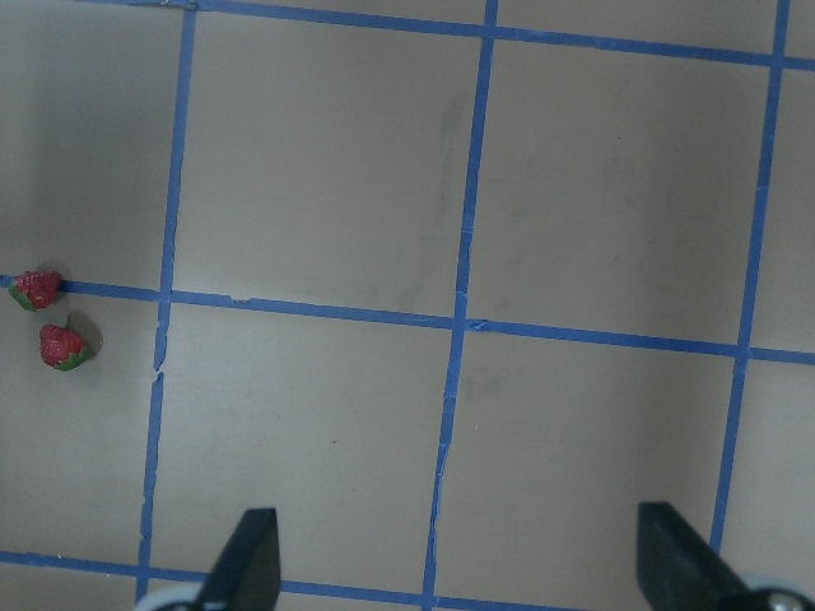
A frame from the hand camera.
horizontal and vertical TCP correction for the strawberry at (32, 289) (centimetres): 31 to the left, then 4 up
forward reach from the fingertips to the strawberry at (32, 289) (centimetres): 30
